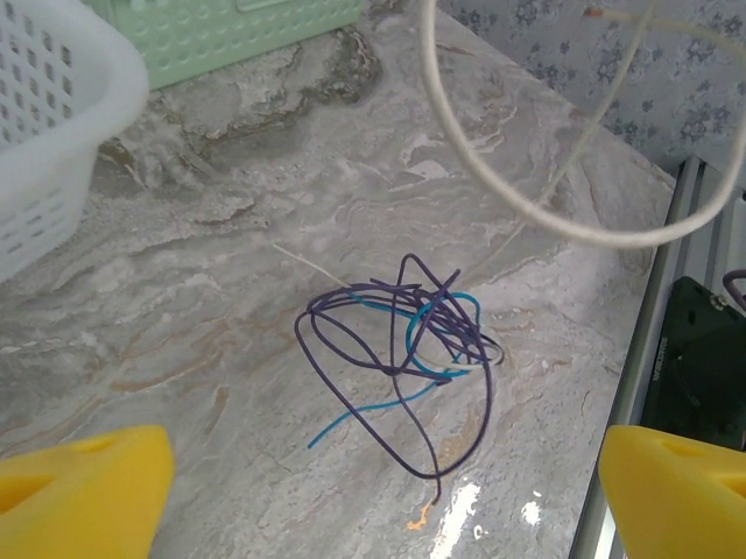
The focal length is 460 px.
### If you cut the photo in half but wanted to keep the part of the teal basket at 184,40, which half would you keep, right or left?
Left.

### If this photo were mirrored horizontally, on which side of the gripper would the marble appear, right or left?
Right.

